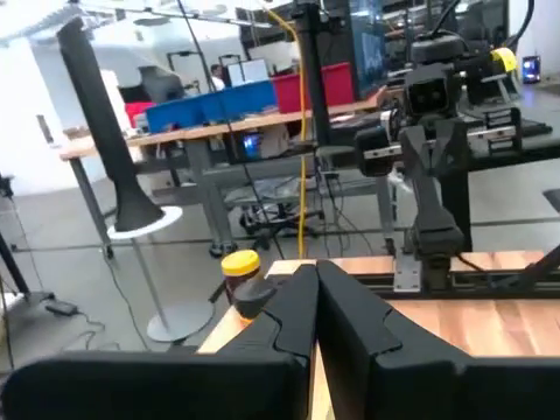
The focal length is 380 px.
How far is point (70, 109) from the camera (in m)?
4.746
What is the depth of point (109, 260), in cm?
329.1
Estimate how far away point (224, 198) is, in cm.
286.8
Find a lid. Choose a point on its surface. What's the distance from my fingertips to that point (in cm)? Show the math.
Where the fingertips would meet: pixel (320, 280), depth ≈ 11.0 cm
Lid: pixel (239, 263), depth ≈ 48.8 cm
Ahead = object depth - fingertip depth = 48.8 - 11.0 = 37.8 cm
Right of the fingertips ≈ -6.9 cm
Down from the fingertips ≈ 4.4 cm
Total distance = sqrt(ahead^2 + right^2 + down^2) = sqrt(37.8^2 + (-6.9)^2 + 4.4^2) = 38.7 cm
